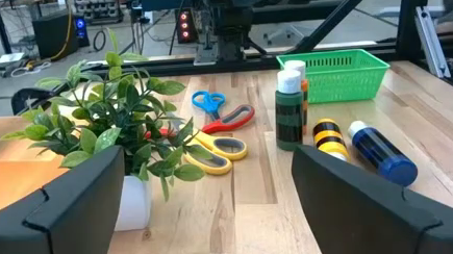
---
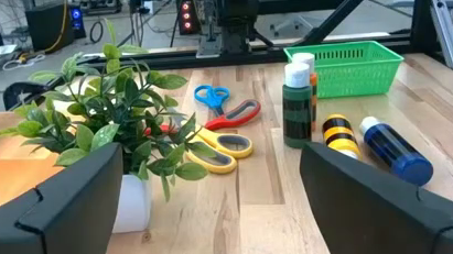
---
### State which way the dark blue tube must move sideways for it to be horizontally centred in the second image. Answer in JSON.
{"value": "left"}

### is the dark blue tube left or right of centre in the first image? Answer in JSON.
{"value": "right"}

